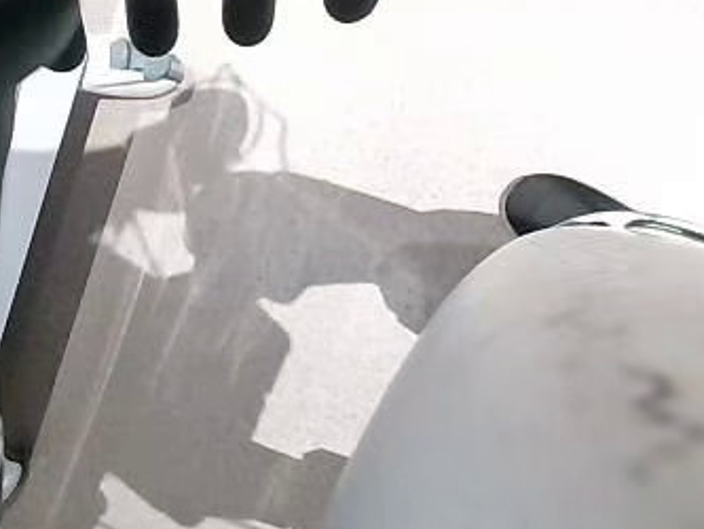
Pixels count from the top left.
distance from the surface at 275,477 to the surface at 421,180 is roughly 37 cm
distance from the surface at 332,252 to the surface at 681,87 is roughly 34 cm
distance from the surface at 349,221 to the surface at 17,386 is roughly 52 cm
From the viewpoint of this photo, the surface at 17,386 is 84 cm away.
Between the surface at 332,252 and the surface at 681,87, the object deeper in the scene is the surface at 332,252.
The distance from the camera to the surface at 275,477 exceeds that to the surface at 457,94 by 13 cm.
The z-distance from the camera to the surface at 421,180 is 67 cm.
